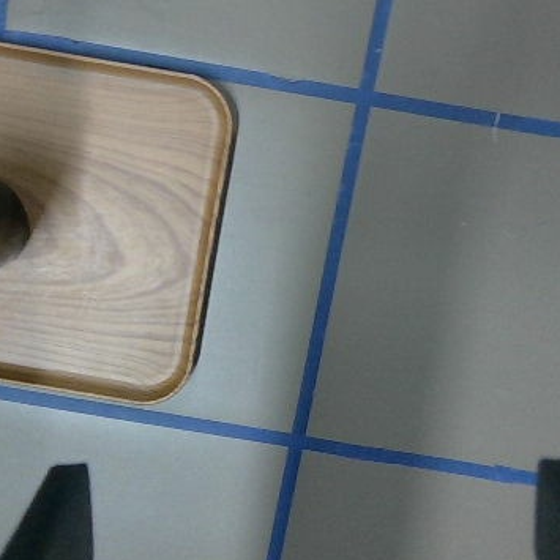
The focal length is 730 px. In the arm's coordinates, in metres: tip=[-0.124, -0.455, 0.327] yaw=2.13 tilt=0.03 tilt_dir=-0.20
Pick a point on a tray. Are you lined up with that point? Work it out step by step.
Tray: at (112, 152)
Going straight down, the gripper lands at: (279, 240)
Offset right in the image ≈ -0.111 m
Offset up in the image ≈ 0.061 m
Image right, in the arm's axes = (cos(yaw), sin(yaw)) = (cos(2.13), sin(2.13)) = (-0.531, 0.848)
Image up, in the arm's axes = (-sin(yaw), cos(yaw)) = (-0.848, -0.531)
Move = offset right × image right + offset up × image up = -0.111 × (-0.531, 0.848) + 0.061 × (-0.848, -0.531) = (0.007, -0.127) m
Goal = tip + move = (-0.124, -0.455) + (0.007, -0.127) = (-0.117, -0.582) m
Length of the move = √(0.007² + (-0.127)²) = 0.127 m
Lined up (within 0.02 m)? 0.127 ≥ 0.02, so no
